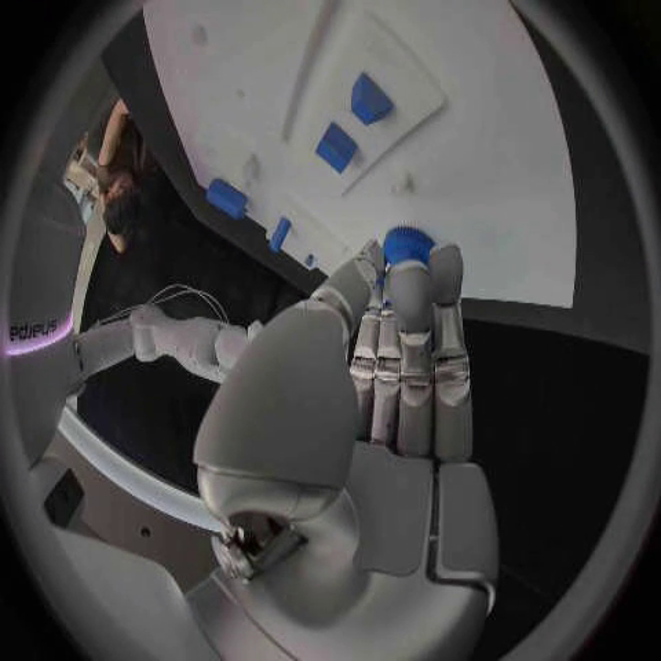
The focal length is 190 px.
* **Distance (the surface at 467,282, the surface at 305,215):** 19.4 centimetres
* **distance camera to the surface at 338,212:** 18.3 centimetres
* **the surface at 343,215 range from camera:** 18.5 centimetres
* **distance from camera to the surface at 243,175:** 16.0 centimetres
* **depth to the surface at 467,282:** 16.0 centimetres
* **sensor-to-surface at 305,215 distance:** 20.9 centimetres
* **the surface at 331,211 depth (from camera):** 18.5 centimetres
